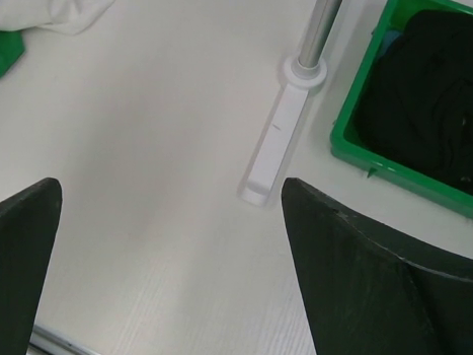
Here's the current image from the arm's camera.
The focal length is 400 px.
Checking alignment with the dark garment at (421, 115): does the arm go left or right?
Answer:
right
